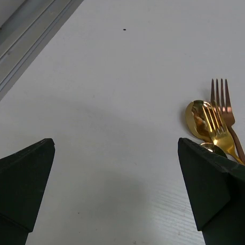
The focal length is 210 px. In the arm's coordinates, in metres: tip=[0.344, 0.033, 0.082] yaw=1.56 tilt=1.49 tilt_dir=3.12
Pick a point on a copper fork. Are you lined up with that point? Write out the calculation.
Copper fork: at (229, 117)
Where the gripper would land, going straight down: (113, 175)
Error right in the picture ≈ 0.132 m
Error up in the picture ≈ 0.065 m
Picture right, in the arm's axes = (cos(yaw), sin(yaw)) = (cos(1.56), sin(1.56)) = (0.011, 1.000)
Picture up, in the arm's axes = (-sin(yaw), cos(yaw)) = (-1.000, 0.011)
Move = error right × picture right + error up × picture up = 0.132 × (0.011, 1.000) + 0.065 × (-1.000, 0.011) = (-0.064, 0.133) m
New position = tip + move = (0.344, 0.033) + (-0.064, 0.133) = (0.280, 0.166) m
Length of the move = √((-0.064)² + 0.133²) = 0.148 m
Lined up (within 0.02 m)? 0.148 ≥ 0.02, so no
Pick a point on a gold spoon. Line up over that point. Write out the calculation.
Gold spoon: at (198, 119)
Where the gripper would land, going straight down: (113, 175)
Error right in the picture ≈ 0.092 m
Error up in the picture ≈ 0.057 m
Picture right, in the arm's axes = (cos(yaw), sin(yaw)) = (cos(1.56), sin(1.56)) = (0.011, 1.000)
Picture up, in the arm's axes = (-sin(yaw), cos(yaw)) = (-1.000, 0.011)
Move = error right × picture right + error up × picture up = 0.092 × (0.011, 1.000) + 0.057 × (-1.000, 0.011) = (-0.056, 0.093) m
New position = tip + move = (0.344, 0.033) + (-0.056, 0.093) = (0.288, 0.126) m
Length of the move = √((-0.056)² + 0.093²) = 0.109 m
Already lined up (within 0.02 m)? 0.109 ≥ 0.02, so no
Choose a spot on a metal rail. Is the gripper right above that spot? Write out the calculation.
Metal rail: at (8, 47)
Where the gripper would land, going straight down: (113, 175)
Error right in the picture ≈ -0.166 m
Error up in the picture ≈ 0.205 m
Picture right, in the arm's axes = (cos(yaw), sin(yaw)) = (cos(1.56), sin(1.56)) = (0.011, 1.000)
Picture up, in the arm's axes = (-sin(yaw), cos(yaw)) = (-1.000, 0.011)
Move = error right × picture right + error up × picture up = -0.166 × (0.011, 1.000) + 0.205 × (-1.000, 0.011) = (-0.207, -0.164) m
New position = tip + move = (0.344, 0.033) + (-0.207, -0.164) = (0.137, -0.131) m
Length of the move = √((-0.207)² + (-0.164)²) = 0.264 m
Lined up (within 0.02 m)? 0.264 ≥ 0.02, so no
